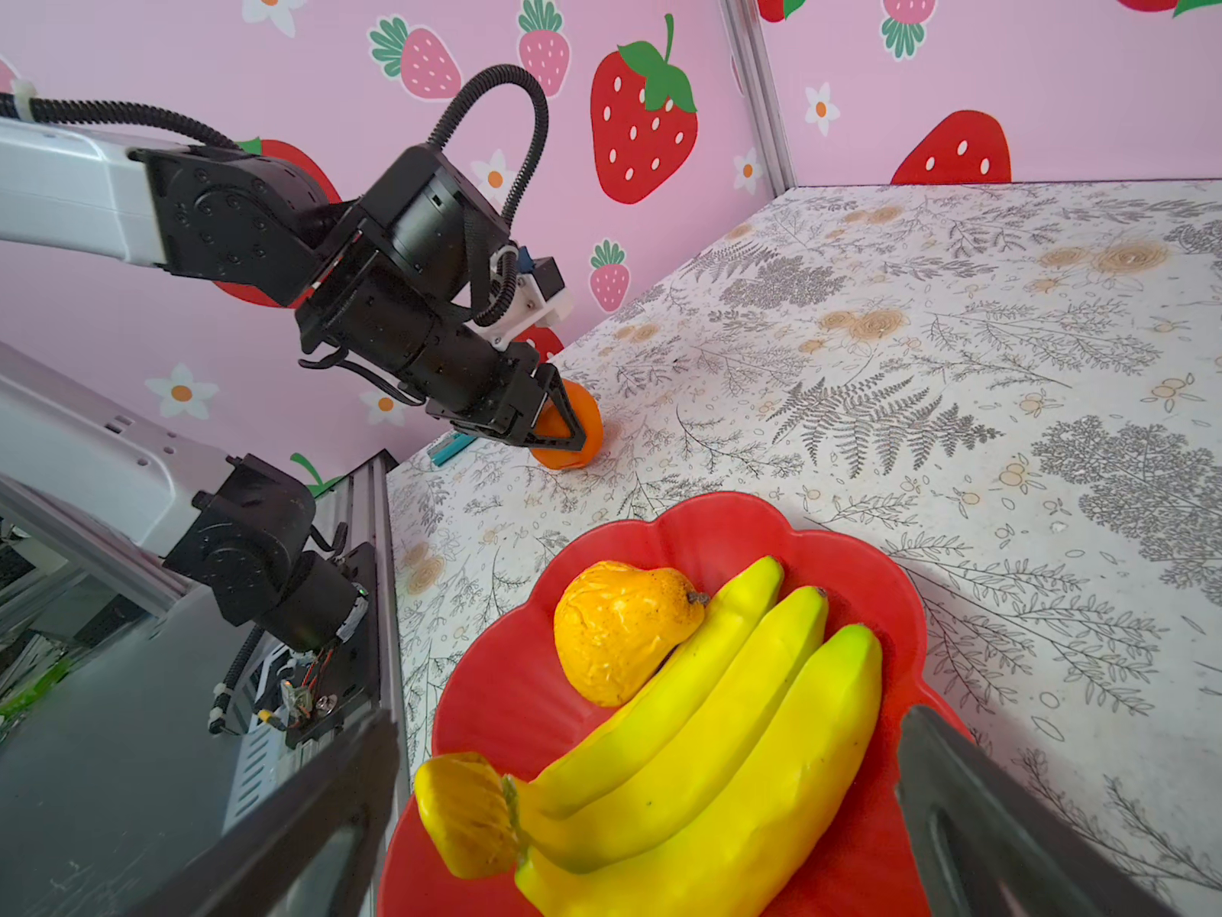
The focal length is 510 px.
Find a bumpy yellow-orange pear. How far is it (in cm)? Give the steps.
Position in the image: (613, 627)
Endpoints: (566, 677), (670, 568)
Apparent size = sqrt((670 - 566)^2 + (677 - 568)^2) = 151 px
Actual size ≈ 7.2 cm
Depth = focal length * actual size / apparent size = 510 * 7.2 / 151 = 24.3 cm
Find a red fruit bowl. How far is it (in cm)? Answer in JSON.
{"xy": [495, 715], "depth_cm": 28.1}
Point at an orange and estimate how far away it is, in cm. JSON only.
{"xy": [589, 429], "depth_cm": 45.1}
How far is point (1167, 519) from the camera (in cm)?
24.1
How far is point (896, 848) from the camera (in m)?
0.176
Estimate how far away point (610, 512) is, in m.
0.420
